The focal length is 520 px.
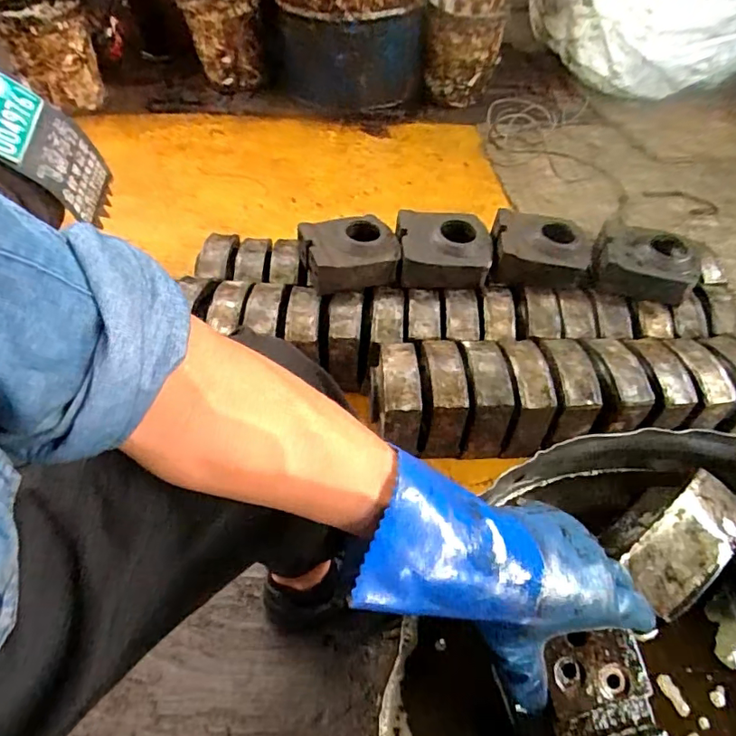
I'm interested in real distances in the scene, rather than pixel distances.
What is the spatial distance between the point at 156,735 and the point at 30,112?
1.256 metres

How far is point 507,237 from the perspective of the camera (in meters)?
1.063

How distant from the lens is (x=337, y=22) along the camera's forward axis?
1.829m

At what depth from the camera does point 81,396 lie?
268 mm

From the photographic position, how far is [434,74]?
6.762ft

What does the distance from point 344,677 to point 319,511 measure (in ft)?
1.745

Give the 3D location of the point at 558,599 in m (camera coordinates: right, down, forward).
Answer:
(0.125, 0.152, 0.339)

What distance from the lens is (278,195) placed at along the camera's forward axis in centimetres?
165.8

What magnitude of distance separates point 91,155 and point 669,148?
6.448 ft

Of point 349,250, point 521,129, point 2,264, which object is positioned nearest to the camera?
point 2,264

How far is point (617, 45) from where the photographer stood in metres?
2.232

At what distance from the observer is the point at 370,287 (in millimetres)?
1063

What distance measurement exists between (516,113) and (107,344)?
2034 millimetres

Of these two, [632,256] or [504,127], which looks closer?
[632,256]

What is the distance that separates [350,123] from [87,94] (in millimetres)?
1061

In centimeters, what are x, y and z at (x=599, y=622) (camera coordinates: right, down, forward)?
(15.6, 17.2, 35.0)

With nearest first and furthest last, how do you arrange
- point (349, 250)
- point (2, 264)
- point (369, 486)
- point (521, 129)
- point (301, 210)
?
point (2, 264), point (369, 486), point (349, 250), point (301, 210), point (521, 129)

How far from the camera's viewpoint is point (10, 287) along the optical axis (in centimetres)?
22.8

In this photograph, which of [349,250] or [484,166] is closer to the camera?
[349,250]

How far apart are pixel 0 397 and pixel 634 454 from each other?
0.569 metres

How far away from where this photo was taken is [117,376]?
0.264 metres

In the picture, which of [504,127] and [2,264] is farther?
[504,127]

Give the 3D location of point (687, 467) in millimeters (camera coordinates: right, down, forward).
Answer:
(348, 109, 565)
